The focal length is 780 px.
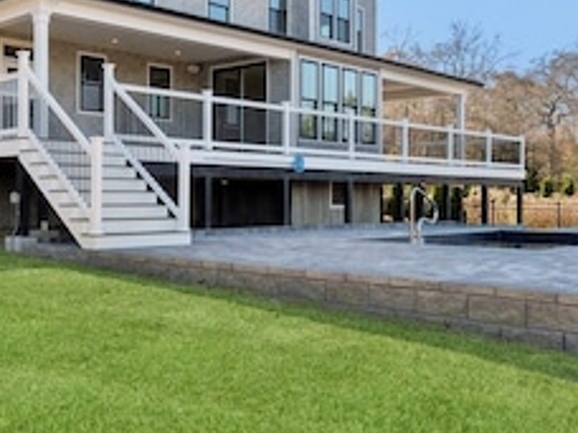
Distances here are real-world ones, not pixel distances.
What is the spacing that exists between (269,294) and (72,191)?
3.55m

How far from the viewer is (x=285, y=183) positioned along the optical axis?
51.0 ft

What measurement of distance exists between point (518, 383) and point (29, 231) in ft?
26.2

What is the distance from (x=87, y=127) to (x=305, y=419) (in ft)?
39.8

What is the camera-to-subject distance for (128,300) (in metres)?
7.04

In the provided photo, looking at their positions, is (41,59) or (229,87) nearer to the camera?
(41,59)

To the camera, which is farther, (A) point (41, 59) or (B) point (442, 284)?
(A) point (41, 59)

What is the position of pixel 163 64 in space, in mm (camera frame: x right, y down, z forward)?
(-2936, -3529, 17733)

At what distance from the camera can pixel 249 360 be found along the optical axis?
210 inches

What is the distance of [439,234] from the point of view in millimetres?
15819

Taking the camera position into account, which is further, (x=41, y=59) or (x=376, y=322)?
(x=41, y=59)

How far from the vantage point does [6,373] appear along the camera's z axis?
4632 millimetres

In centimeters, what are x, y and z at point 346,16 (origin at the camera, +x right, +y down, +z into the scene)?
(150, -572, 2270)

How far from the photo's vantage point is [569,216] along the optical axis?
27787 millimetres

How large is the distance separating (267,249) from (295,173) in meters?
5.21

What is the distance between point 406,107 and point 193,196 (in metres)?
26.6

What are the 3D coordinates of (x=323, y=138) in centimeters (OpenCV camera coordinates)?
(71, -188, 1893)

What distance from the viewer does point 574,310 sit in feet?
20.9

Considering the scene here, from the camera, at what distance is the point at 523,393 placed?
200 inches

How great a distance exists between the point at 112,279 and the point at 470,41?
40628mm

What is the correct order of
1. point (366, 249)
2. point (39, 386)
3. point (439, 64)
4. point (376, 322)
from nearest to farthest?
point (39, 386) → point (376, 322) → point (366, 249) → point (439, 64)

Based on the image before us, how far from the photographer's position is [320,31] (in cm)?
2158

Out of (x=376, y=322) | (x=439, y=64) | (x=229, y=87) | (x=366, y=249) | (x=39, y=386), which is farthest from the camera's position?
(x=439, y=64)
